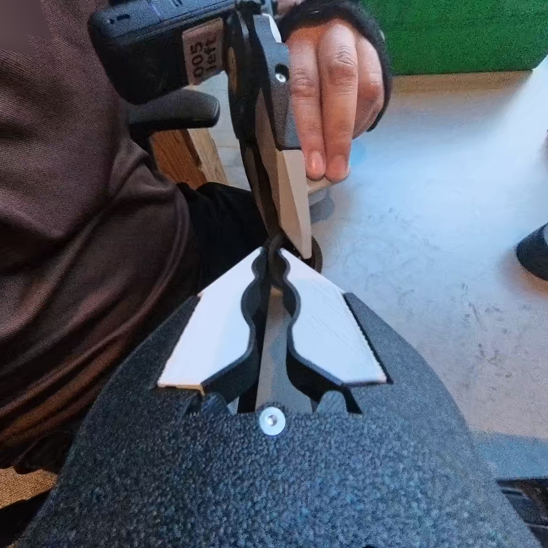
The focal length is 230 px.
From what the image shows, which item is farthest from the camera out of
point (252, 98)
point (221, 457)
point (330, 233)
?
point (330, 233)

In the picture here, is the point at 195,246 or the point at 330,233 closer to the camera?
the point at 330,233

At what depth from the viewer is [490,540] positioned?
0.037m

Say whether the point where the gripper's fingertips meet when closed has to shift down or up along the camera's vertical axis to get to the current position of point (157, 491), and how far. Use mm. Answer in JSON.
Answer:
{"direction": "down", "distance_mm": 53}

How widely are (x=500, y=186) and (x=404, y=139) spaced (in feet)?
0.339

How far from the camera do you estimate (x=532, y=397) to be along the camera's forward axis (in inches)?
5.56

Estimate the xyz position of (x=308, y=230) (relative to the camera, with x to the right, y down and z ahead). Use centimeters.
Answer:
(2.2, -2.8, 14.7)

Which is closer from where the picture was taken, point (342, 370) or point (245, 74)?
point (342, 370)

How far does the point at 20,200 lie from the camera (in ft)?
0.483

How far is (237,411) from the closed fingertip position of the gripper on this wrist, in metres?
0.111

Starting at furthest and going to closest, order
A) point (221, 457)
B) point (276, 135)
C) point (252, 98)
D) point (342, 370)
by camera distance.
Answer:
point (252, 98) > point (276, 135) > point (342, 370) > point (221, 457)

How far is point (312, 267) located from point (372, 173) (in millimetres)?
145

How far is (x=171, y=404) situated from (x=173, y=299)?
0.752 ft

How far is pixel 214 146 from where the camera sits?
35.83 inches

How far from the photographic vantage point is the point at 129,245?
0.727 ft

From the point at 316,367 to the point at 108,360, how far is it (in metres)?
0.215

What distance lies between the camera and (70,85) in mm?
162

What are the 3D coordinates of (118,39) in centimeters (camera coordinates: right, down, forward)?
(-8.8, -13.2, 13.0)

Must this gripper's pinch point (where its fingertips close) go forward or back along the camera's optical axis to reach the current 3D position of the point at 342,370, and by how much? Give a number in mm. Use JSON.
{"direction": "back", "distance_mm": 86}

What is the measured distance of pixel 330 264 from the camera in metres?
0.194

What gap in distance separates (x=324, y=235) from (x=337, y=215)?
26mm

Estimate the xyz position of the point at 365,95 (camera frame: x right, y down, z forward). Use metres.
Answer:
(0.060, -0.117, 0.150)

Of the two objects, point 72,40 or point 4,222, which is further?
point 72,40

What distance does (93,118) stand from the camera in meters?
0.181

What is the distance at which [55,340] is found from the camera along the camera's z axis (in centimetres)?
16.8

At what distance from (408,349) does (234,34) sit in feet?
0.653

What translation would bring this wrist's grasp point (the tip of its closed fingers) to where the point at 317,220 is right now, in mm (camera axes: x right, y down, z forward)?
(41, -36, 63)
